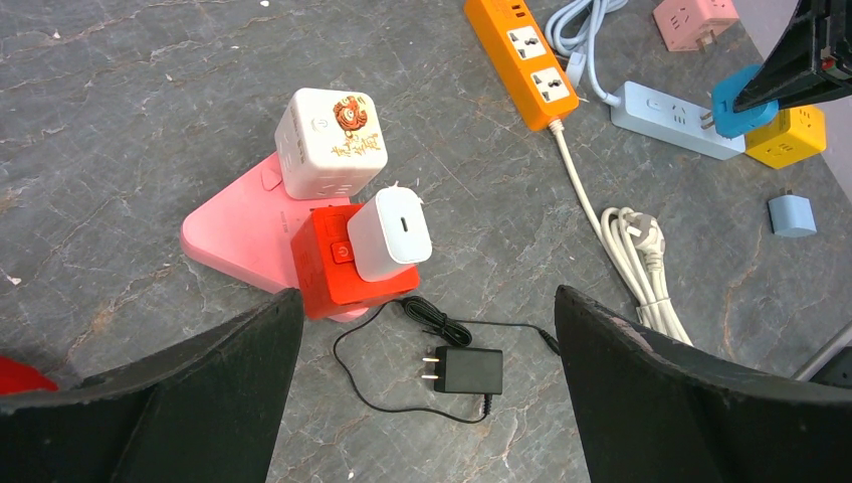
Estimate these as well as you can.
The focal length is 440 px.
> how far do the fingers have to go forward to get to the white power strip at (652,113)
Looks like 32.5 cm.
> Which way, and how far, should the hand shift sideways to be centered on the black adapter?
Looks like 3.0 cm to the right.
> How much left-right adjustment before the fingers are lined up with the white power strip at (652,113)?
Maybe 24.3 cm to the right.
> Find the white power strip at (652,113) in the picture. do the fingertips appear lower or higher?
In the picture, the fingertips appear lower than the white power strip at (652,113).
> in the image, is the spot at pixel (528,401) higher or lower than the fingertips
In the image, the spot at pixel (528,401) appears lower than the fingertips.
